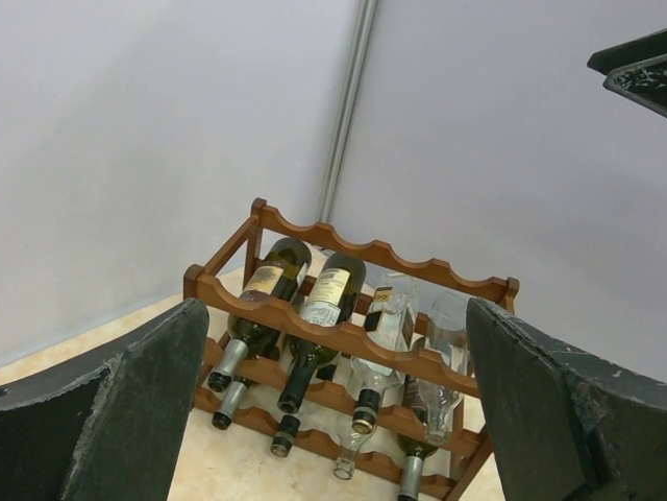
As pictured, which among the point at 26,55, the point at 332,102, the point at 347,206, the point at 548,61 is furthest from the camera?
the point at 347,206

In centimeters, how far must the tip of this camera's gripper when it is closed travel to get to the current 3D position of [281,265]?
57.2

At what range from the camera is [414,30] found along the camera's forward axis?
871 millimetres

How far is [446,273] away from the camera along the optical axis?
0.698m

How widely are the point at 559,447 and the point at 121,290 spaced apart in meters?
0.857

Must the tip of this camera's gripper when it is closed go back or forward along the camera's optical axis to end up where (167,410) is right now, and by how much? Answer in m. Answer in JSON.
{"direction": "back", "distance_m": 0.035}

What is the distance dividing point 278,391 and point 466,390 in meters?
0.317

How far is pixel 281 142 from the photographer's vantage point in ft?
3.117

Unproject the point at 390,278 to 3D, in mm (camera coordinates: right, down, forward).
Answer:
(94, 46, 749)

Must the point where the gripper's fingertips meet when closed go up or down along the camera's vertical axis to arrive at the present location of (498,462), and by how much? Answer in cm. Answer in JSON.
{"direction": "down", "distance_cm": 3.8}

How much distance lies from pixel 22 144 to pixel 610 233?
896mm

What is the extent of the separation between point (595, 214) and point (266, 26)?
64.9 centimetres

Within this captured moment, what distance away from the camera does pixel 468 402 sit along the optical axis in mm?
821

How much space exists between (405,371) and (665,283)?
0.493m

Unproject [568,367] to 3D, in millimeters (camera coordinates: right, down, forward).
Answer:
(47, 23, 89)

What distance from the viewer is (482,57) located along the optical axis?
80.3cm

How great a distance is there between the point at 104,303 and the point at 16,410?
2.750ft

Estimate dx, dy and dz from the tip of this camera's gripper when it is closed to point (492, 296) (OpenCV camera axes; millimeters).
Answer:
(246, 53, 547)

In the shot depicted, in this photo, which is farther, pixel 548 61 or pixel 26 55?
pixel 548 61

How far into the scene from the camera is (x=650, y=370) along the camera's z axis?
77.3 centimetres

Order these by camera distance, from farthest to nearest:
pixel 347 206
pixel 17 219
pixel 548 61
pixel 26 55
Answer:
1. pixel 347 206
2. pixel 548 61
3. pixel 17 219
4. pixel 26 55

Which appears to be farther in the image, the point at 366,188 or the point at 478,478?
the point at 366,188

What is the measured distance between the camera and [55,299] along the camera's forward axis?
0.732 m

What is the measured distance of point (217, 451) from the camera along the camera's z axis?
654 mm

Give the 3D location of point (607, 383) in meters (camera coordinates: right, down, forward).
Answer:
(0.049, 0.024, 0.080)

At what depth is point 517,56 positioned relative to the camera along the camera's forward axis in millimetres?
764

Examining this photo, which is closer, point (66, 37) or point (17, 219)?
point (66, 37)
